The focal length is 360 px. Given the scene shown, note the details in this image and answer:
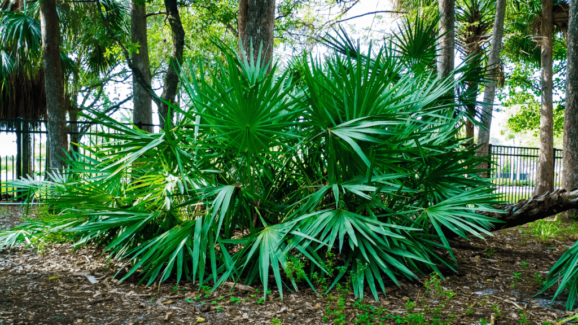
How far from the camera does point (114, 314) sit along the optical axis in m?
2.31

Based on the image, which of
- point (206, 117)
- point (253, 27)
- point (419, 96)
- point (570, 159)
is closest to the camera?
point (206, 117)

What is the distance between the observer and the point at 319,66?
327 cm

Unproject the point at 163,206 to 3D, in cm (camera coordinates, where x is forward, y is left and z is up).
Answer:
(316, 110, -38)

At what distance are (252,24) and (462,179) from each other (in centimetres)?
299

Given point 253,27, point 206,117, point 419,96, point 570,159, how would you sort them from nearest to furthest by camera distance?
point 206,117, point 419,96, point 253,27, point 570,159

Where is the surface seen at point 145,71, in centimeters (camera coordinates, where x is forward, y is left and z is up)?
(939, 372, 235)

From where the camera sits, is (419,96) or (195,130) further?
(419,96)

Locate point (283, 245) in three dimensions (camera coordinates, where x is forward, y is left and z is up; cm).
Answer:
(285, 5, -65)

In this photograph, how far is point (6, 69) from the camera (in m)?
8.57

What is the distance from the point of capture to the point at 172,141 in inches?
114

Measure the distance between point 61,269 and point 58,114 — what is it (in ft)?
9.31

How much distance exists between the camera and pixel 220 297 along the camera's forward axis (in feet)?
8.56

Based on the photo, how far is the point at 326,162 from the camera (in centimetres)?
359

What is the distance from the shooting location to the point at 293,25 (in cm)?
1290

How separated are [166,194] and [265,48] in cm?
229

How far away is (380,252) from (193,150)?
186 cm

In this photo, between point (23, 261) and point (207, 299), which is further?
point (23, 261)

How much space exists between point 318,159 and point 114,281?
2.00 m

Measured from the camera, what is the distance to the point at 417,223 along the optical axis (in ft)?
10.0

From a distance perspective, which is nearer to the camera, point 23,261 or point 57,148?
point 23,261

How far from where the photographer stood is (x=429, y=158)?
11.7 feet

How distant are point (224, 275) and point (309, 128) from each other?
4.53ft
